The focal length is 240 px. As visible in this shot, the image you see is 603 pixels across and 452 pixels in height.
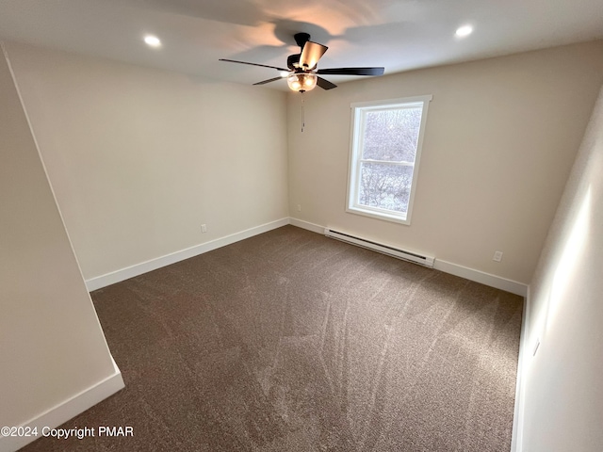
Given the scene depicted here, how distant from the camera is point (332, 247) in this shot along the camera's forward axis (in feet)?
12.3

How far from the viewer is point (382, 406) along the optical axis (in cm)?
149

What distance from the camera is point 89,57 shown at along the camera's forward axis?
7.41ft

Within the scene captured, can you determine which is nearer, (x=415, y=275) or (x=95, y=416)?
(x=95, y=416)

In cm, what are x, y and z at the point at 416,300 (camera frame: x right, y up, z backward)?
(120, -78, -247)

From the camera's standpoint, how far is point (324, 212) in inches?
163

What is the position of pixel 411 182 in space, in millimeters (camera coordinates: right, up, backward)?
(1440, 575, -3117)

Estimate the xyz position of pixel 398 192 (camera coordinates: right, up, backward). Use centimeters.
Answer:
(136, 47, -334)

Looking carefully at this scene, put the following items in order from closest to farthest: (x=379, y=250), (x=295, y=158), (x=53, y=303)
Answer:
(x=53, y=303), (x=379, y=250), (x=295, y=158)

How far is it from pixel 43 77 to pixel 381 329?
370 cm

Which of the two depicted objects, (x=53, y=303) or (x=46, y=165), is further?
(x=46, y=165)

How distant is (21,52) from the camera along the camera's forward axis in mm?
1957

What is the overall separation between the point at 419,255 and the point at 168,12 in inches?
133

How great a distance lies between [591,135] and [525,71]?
0.83 m

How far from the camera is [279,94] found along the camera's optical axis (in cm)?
390

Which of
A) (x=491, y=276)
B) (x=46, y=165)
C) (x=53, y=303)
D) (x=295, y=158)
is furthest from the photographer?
(x=295, y=158)

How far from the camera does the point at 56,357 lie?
52.1 inches

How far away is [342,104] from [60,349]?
3.76 m

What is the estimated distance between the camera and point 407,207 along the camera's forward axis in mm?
3225

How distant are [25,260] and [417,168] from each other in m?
3.45

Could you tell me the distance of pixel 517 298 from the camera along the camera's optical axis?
2.50 meters

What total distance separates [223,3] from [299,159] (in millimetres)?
2833
